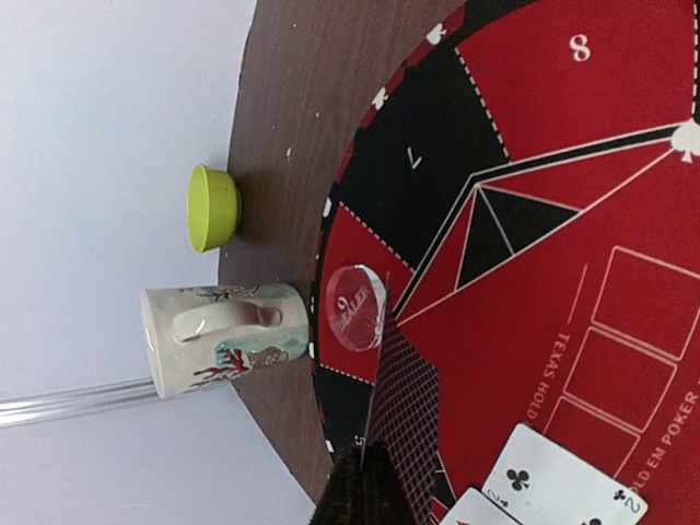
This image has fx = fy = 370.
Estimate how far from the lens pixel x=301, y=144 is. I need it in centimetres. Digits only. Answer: 31.3
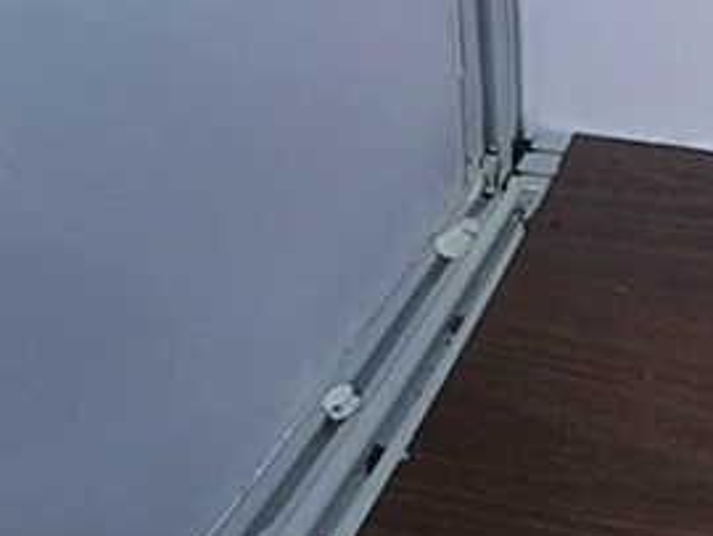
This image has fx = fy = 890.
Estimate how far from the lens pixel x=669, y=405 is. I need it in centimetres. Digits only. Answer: 32.2
